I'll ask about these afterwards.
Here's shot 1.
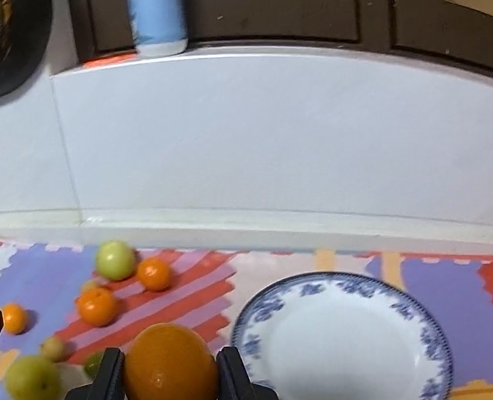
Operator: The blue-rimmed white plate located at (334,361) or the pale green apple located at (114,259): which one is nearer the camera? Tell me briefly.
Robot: The blue-rimmed white plate.
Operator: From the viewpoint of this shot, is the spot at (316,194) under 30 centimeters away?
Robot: No
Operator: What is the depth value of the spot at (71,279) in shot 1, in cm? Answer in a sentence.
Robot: It's about 40.1 centimeters away.
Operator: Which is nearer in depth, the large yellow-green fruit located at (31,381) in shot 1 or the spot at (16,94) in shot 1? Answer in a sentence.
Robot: The large yellow-green fruit located at (31,381) in shot 1 is nearer the lens.
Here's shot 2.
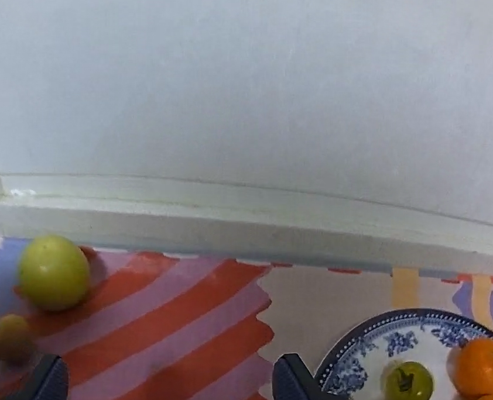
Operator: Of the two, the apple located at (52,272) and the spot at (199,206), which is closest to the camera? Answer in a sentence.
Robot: I'd say the apple located at (52,272).
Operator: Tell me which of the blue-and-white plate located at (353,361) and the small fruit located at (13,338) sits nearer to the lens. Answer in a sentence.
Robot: The small fruit is closer.
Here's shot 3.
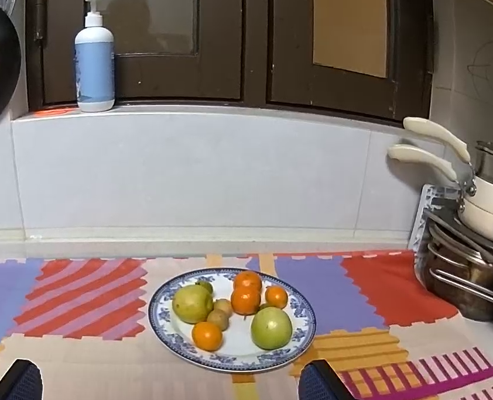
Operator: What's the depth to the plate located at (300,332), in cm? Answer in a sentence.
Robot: It's roughly 42.5 centimeters from the lens.
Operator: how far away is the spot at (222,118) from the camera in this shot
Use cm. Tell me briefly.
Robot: 53.3 centimeters or so.
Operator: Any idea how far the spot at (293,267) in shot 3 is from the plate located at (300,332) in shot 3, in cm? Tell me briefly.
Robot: Estimated: 16.7 centimeters.
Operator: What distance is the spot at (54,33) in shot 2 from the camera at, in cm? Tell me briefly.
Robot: Maybe 18.3 centimeters.
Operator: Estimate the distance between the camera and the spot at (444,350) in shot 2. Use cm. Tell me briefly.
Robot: Somewhere near 20.8 centimeters.
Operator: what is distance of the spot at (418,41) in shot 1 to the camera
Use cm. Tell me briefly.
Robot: About 39.4 centimeters from the camera.
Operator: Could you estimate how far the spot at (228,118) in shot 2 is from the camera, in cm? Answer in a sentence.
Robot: That's 22.1 centimeters.
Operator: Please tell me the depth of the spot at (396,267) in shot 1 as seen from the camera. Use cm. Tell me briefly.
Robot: Roughly 41.6 centimeters from the viewpoint.
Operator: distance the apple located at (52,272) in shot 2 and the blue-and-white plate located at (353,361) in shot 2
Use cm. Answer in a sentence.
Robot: The distance is about 18.6 centimeters.
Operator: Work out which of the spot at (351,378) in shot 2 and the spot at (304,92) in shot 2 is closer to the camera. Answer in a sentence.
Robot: The spot at (351,378) in shot 2 is nearer the lens.
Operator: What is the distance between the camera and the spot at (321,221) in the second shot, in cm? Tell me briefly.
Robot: About 25.0 centimeters.
